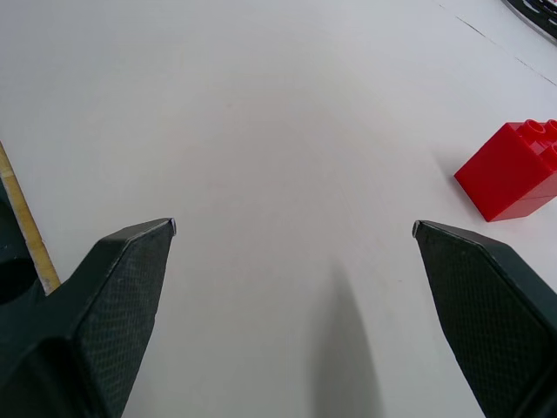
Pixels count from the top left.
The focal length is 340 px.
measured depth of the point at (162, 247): 9.0 centimeters
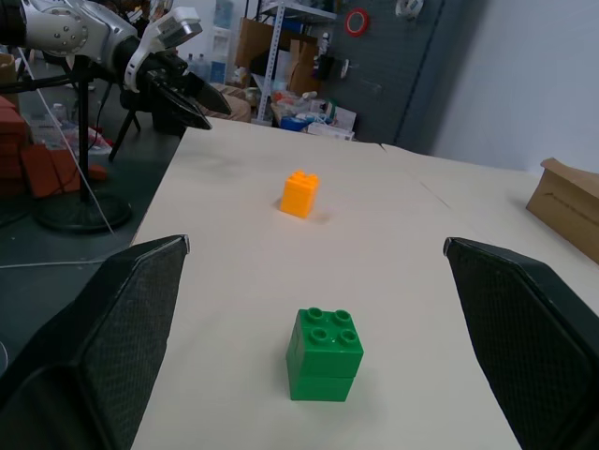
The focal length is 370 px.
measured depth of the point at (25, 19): 36.3 centimeters
